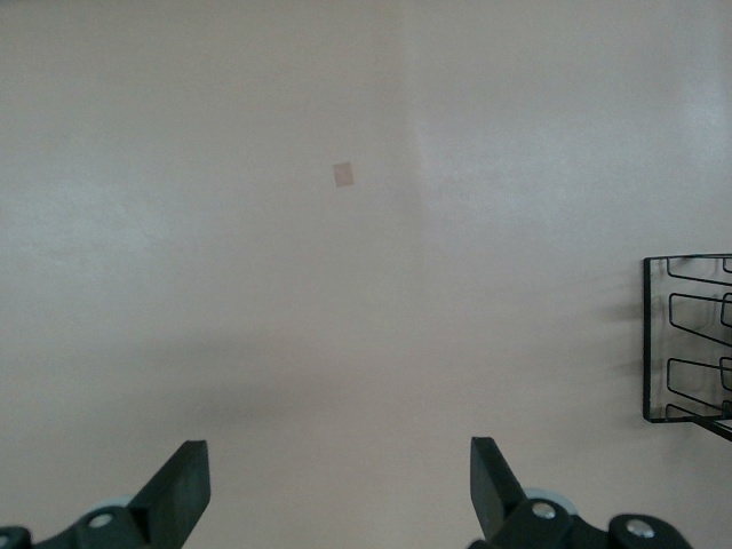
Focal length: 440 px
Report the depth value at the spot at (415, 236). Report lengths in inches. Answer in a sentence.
In camera coordinates, the spot at (415, 236) has a depth of 23.0 inches.

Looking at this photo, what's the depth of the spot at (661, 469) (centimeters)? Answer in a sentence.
Measured from the camera, the spot at (661, 469) is 61.1 centimeters away.

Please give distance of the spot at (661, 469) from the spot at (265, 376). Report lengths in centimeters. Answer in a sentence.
The segment joining the spot at (661, 469) and the spot at (265, 376) has a length of 56.2 centimeters.

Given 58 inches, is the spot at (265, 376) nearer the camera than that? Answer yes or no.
Yes.

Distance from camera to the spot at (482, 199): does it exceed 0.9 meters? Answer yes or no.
No.

